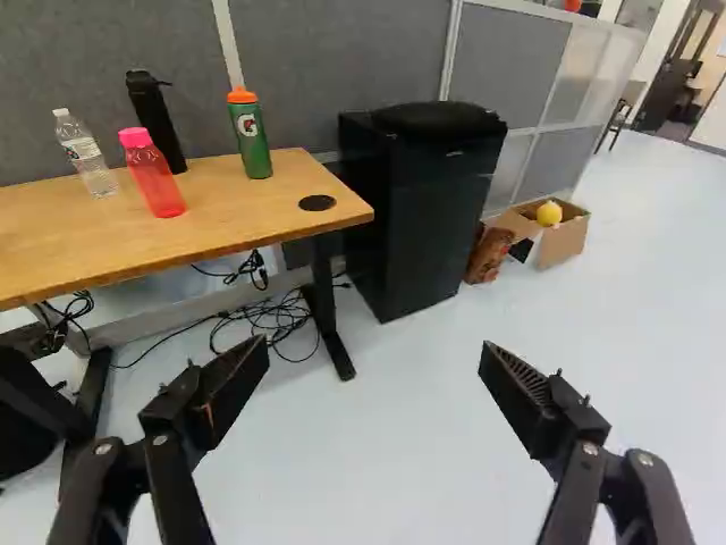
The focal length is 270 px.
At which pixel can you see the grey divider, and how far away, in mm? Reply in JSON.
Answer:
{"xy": [339, 51], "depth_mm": 941}

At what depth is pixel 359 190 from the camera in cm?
107.7

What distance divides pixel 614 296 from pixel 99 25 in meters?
2.313

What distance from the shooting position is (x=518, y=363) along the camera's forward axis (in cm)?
15.0

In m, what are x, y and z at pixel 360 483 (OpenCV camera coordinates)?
(-0.040, 0.586, 0.793)

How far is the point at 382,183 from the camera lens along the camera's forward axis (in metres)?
0.894

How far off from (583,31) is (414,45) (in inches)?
42.64

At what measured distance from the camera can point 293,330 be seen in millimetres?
1217

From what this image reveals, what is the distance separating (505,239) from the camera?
1378 mm

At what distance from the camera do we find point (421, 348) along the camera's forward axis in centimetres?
116.9

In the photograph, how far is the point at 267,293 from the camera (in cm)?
137.0

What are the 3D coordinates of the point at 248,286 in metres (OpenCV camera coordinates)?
(-0.597, 0.014, 1.299)

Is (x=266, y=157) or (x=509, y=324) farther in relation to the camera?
(x=509, y=324)

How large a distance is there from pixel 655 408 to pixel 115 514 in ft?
5.073

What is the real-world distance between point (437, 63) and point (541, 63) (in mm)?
674

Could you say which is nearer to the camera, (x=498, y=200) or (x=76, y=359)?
(x=76, y=359)

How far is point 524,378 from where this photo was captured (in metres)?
0.140

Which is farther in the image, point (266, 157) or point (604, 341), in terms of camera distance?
point (604, 341)
